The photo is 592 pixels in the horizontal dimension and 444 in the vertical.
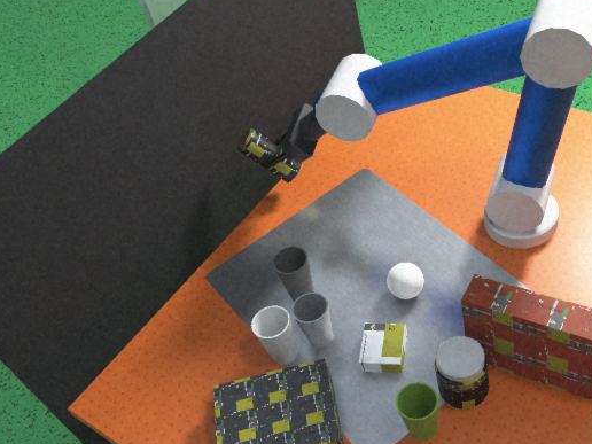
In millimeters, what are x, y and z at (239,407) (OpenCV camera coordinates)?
(-94, 306, 1237)

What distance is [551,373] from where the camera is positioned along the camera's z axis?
1162 mm

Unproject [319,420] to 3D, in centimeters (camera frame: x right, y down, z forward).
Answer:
(3.7, 31.6, 118.5)

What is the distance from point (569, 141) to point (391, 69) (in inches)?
20.18

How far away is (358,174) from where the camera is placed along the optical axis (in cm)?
163.3

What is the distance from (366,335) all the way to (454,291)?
0.623 ft

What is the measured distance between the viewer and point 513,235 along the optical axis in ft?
4.514

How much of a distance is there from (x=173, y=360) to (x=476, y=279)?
0.590m

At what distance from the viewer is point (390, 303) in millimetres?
1380

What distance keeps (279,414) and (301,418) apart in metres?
0.038

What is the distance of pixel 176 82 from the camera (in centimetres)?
146.5

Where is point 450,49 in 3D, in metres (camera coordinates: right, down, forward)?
(0.244, -0.271, 1.191)

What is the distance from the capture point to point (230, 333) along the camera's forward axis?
4.663 feet

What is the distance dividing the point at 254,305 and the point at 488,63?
628mm

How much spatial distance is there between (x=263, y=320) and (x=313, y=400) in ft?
0.600

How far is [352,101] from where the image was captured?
4.208ft

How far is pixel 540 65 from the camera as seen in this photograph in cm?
109.6

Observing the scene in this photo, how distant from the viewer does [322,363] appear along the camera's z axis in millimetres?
1257
